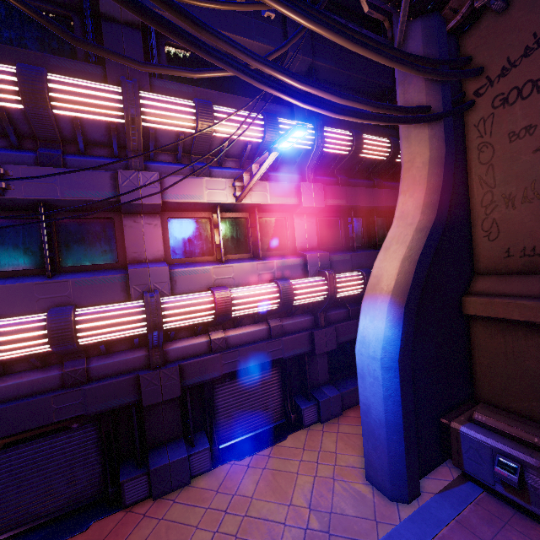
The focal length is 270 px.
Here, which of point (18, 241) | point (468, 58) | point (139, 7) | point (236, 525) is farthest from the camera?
point (468, 58)

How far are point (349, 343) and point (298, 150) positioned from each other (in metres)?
7.18

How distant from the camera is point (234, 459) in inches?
291

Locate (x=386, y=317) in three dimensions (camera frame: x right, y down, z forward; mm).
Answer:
(2494, 1017, 5762)

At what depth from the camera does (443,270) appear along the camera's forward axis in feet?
22.2

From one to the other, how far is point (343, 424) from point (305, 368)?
6.79 feet

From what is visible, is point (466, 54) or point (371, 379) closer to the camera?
point (371, 379)

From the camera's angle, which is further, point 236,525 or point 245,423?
point 245,423

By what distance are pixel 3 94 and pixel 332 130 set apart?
25.6 feet

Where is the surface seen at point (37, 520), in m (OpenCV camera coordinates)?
(-5.08, 5.47, 5.90)

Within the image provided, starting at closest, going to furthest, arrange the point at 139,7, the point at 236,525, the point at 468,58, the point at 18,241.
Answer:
the point at 139,7
the point at 236,525
the point at 18,241
the point at 468,58

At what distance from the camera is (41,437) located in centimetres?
591

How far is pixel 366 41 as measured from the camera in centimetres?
527

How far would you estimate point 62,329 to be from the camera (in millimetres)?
5160

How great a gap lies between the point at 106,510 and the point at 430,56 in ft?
42.7

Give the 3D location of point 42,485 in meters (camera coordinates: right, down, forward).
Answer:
(-5.01, 4.75, 5.95)

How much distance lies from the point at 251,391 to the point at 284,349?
1651 millimetres

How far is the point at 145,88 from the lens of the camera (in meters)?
6.37

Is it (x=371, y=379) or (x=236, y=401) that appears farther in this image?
(x=236, y=401)

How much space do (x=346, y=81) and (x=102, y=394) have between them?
1233 cm

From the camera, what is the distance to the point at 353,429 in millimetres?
8219

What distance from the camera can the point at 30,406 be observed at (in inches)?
214

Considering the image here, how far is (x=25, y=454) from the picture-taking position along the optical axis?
5.82 meters
